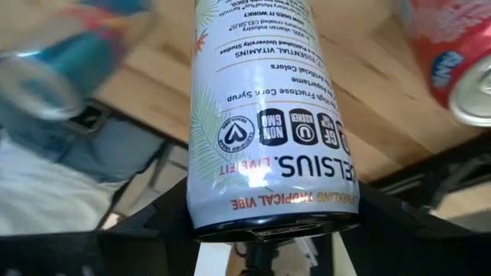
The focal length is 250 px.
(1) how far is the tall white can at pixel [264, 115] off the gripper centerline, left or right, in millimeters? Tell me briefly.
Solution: Roughly 6 millimetres left.
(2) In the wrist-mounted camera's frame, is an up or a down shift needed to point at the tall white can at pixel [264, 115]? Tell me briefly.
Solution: Move up in the image.
